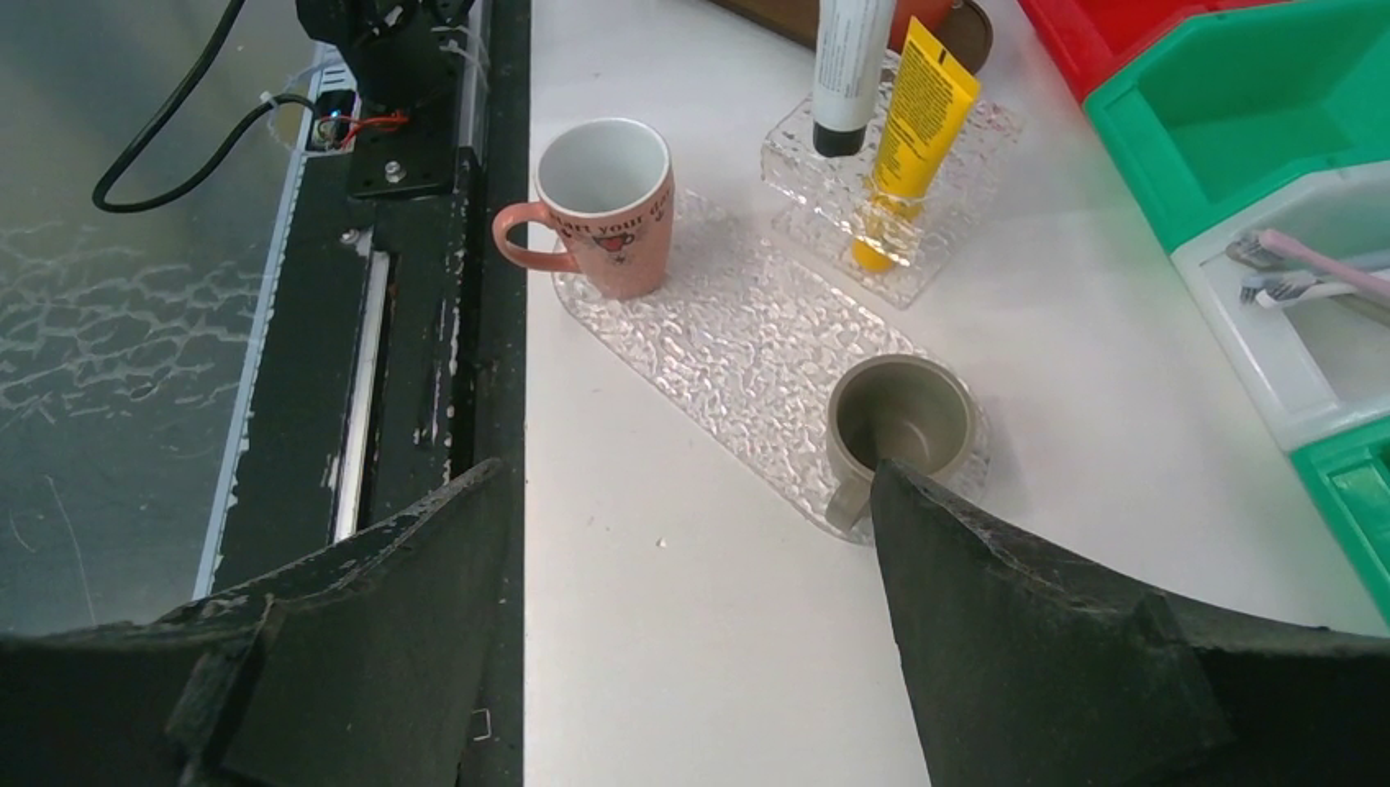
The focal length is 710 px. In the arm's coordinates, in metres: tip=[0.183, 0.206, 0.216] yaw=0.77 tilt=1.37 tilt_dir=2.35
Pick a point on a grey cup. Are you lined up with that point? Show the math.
Grey cup: at (905, 418)
Where the gripper would land if lowered straight down: (732, 632)
Gap right in the picture ≈ 0.090 m
Gap up in the picture ≈ 0.099 m
Picture right, in the arm's axes = (cos(yaw), sin(yaw)) = (cos(0.77), sin(0.77)) = (0.718, 0.696)
Picture up, in the arm's axes = (-sin(yaw), cos(yaw)) = (-0.696, 0.718)
Move = gap right × picture right + gap up × picture up = 0.090 × (0.718, 0.696) + 0.099 × (-0.696, 0.718) = (-0.004, 0.134) m
Target = tip + move = (0.183, 0.206) + (-0.004, 0.134) = (0.179, 0.340) m
Length of the move = √((-0.004)² + 0.134²) = 0.134 m
Lined up (within 0.02 m)? 0.134 ≥ 0.02, so no
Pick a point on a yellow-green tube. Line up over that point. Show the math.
Yellow-green tube: at (933, 89)
Where the gripper would land if lowered straight down: (732, 632)
Gap right in the picture ≈ 0.098 m
Gap up in the picture ≈ 0.203 m
Picture right, in the arm's axes = (cos(yaw), sin(yaw)) = (cos(0.77), sin(0.77)) = (0.718, 0.696)
Picture up, in the arm's axes = (-sin(yaw), cos(yaw)) = (-0.696, 0.718)
Move = gap right × picture right + gap up × picture up = 0.098 × (0.718, 0.696) + 0.203 × (-0.696, 0.718) = (-0.071, 0.214) m
Target = tip + move = (0.183, 0.206) + (-0.071, 0.214) = (0.112, 0.420) m
Length of the move = √((-0.071)² + 0.214²) = 0.225 m
Lined up before the move (within 0.02 m)? 0.225 ≥ 0.02, so no
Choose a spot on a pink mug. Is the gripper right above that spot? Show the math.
Pink mug: at (605, 181)
Where the gripper would land if lowered straight down: (732, 632)
Gap right in the picture ≈ -0.061 m
Gap up in the picture ≈ 0.226 m
Picture right, in the arm's axes = (cos(yaw), sin(yaw)) = (cos(0.77), sin(0.77)) = (0.718, 0.696)
Picture up, in the arm's axes = (-sin(yaw), cos(yaw)) = (-0.696, 0.718)
Move = gap right × picture right + gap up × picture up = -0.061 × (0.718, 0.696) + 0.226 × (-0.696, 0.718) = (-0.201, 0.120) m
Target = tip + move = (0.183, 0.206) + (-0.201, 0.120) = (-0.018, 0.326) m
Length of the move = √((-0.201)² + 0.120²) = 0.234 m
Lined up (within 0.02 m)? 0.234 ≥ 0.02, so no
